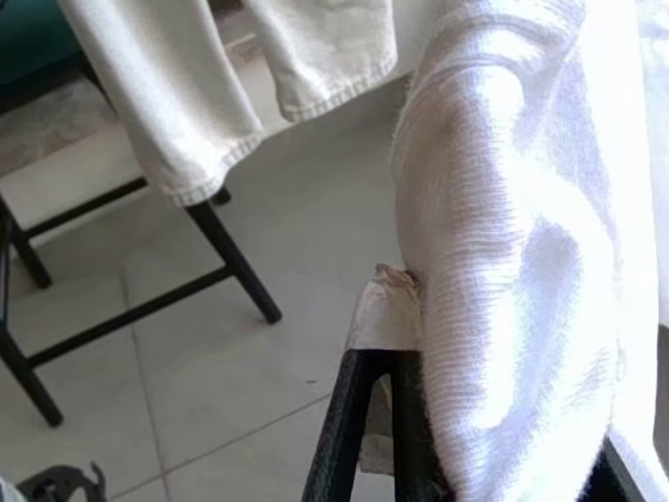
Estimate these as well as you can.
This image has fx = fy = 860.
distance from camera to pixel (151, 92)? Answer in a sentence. The image puts pixel (151, 92) at a depth of 0.95 metres.
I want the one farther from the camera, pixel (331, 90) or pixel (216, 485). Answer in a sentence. In this photo, of pixel (331, 90) and pixel (216, 485), the more distant one is pixel (216, 485).
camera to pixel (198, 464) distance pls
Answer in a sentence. In this image, the depth of pixel (198, 464) is roughly 1.31 metres.
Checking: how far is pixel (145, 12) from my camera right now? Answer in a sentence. Pixel (145, 12) sits 0.93 metres from the camera.
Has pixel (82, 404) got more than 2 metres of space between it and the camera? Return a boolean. false
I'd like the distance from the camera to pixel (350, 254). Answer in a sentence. Along the camera's viewing axis, pixel (350, 254) is 1.55 metres out.
